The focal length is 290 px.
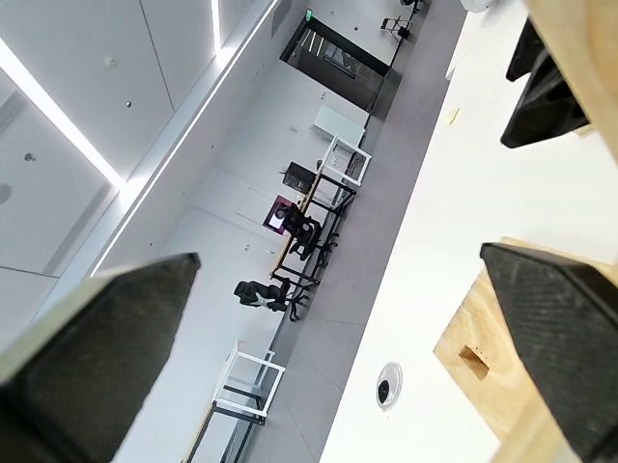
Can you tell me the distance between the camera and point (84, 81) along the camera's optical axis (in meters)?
2.018

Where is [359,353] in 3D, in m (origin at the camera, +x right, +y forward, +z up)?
(0.048, 0.425, -0.157)

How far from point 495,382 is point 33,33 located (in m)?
2.616

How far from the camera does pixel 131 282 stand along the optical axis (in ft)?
0.206

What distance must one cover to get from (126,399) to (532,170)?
0.341 meters

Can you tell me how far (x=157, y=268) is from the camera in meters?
0.072

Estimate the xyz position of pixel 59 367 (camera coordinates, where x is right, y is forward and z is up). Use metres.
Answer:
(-0.044, 0.048, -0.020)

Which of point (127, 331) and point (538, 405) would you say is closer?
point (127, 331)

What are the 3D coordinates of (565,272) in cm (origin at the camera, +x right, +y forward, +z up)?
(4.9, 6.0, -0.5)

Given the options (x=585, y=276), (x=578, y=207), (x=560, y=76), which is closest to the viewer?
(x=585, y=276)

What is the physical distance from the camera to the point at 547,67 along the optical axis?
0.133m

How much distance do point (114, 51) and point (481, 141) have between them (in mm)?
2747

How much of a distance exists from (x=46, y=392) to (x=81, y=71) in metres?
2.792

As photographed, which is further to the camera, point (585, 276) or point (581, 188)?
point (581, 188)

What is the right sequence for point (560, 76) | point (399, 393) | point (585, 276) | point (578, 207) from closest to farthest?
1. point (585, 276)
2. point (560, 76)
3. point (578, 207)
4. point (399, 393)

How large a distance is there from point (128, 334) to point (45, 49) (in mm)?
2614

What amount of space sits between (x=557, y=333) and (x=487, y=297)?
17.3cm

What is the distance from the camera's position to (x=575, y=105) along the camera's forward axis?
149 mm

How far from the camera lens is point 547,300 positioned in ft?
0.214

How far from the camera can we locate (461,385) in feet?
0.688

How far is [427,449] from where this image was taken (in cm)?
24.9

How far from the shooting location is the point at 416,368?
0.305m

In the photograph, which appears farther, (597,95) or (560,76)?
(560,76)
